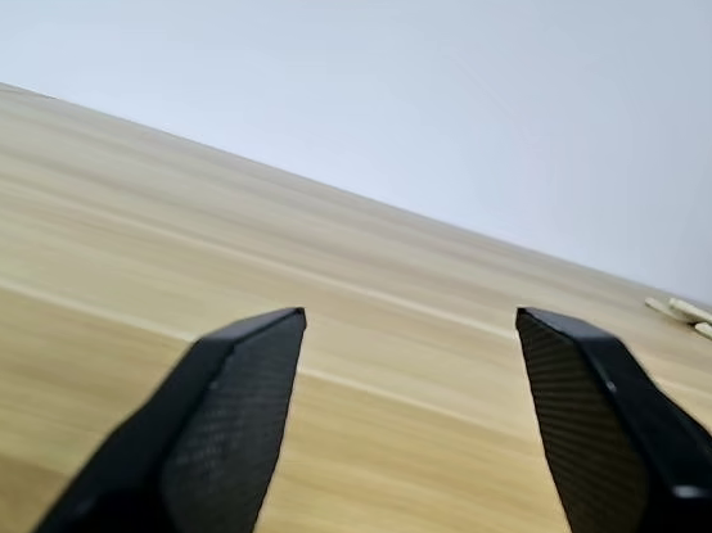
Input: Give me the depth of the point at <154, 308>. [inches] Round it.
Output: Approximately 9 in
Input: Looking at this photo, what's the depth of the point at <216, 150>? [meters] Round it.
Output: Approximately 0.60 m
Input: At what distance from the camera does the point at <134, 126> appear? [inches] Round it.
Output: Approximately 23 in
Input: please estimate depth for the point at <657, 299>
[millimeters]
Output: Approximately 574 mm
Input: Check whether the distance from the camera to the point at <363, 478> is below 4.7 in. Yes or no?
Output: No
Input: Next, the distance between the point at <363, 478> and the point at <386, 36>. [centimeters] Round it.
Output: Approximately 55 cm
